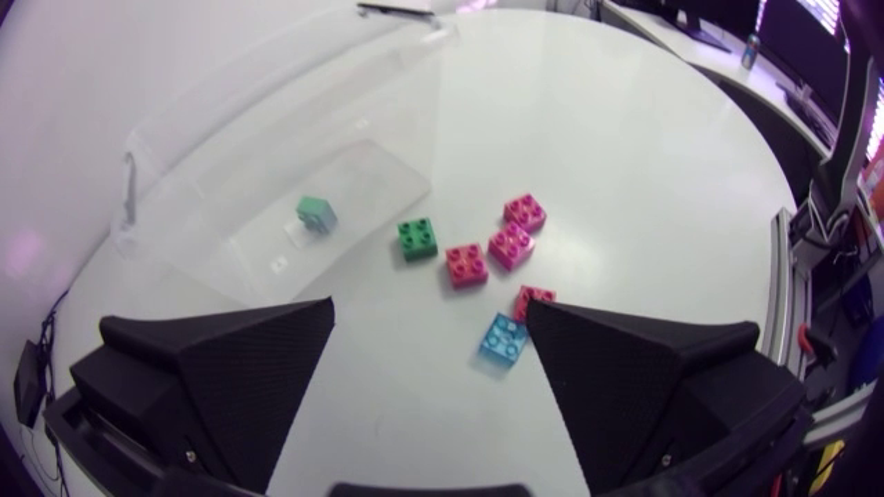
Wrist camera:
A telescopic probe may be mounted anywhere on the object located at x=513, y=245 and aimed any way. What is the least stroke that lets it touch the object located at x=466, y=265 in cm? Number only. 1.1
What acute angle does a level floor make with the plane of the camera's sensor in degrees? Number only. 31
